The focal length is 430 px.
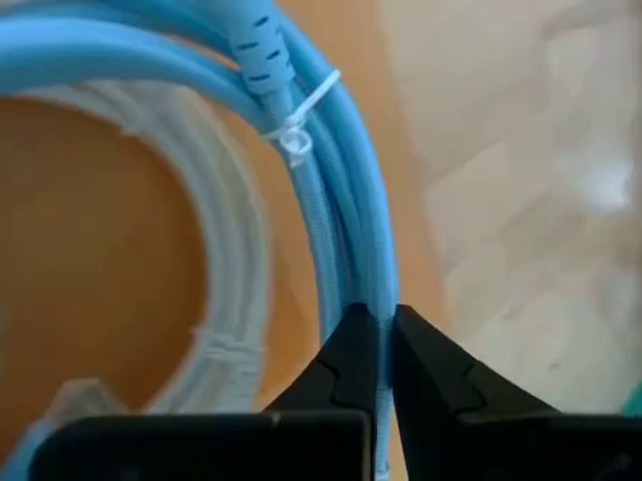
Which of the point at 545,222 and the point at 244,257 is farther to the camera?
the point at 545,222

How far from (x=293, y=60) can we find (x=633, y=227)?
0.363 metres

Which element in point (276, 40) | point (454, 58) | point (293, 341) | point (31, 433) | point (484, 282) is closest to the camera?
point (276, 40)

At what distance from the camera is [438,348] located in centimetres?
7.9

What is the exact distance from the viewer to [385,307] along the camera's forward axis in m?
0.093

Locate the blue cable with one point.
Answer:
(335,201)

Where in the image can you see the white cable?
[229,301]

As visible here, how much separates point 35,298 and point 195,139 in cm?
6.2

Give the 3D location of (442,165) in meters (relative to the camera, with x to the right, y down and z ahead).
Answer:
(0.057, -0.036, 0.203)

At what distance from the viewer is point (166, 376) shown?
140mm

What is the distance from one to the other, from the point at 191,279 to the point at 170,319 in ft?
0.047

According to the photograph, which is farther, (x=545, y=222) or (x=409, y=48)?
(x=545, y=222)

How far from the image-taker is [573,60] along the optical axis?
25.2cm

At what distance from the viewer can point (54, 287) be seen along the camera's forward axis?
0.396ft

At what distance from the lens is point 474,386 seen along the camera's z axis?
6.4 cm

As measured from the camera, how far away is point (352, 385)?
66 millimetres

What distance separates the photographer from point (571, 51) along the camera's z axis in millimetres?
250

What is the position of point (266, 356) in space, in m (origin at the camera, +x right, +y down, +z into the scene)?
(-0.020, 0.043, 0.160)

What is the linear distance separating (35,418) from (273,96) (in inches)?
4.39
